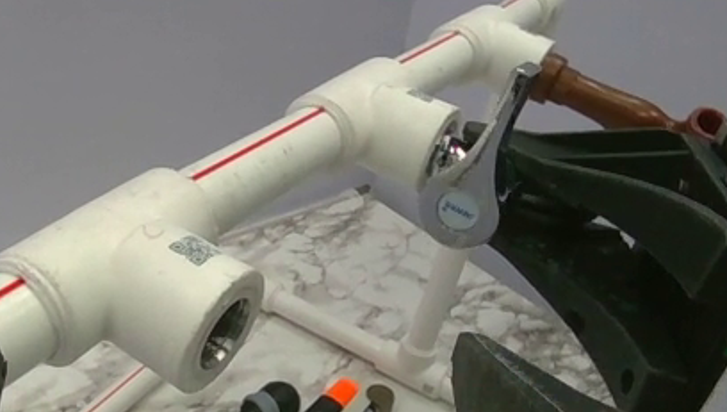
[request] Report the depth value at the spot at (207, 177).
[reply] 23.5 cm.
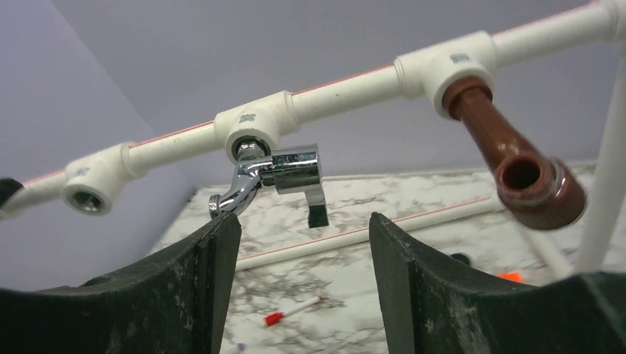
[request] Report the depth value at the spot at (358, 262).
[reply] 58.5 cm.
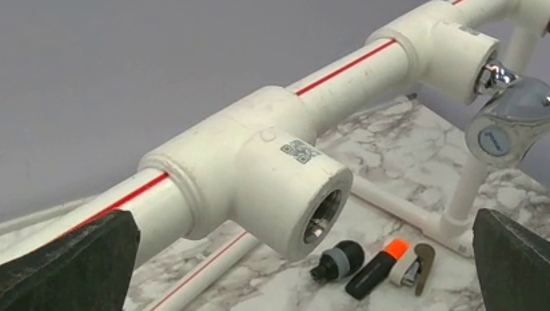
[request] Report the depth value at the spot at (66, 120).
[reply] 68.2 cm.
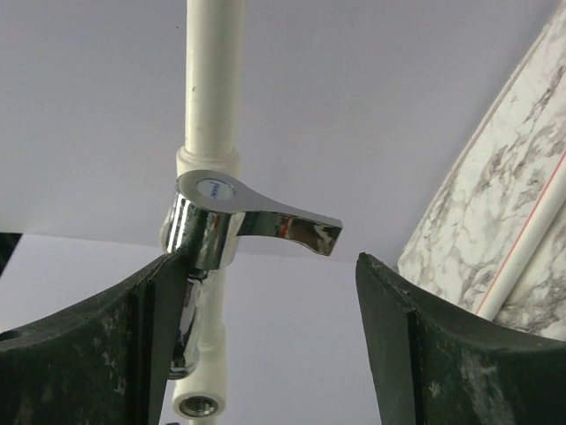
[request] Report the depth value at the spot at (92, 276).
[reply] 86.9 cm.
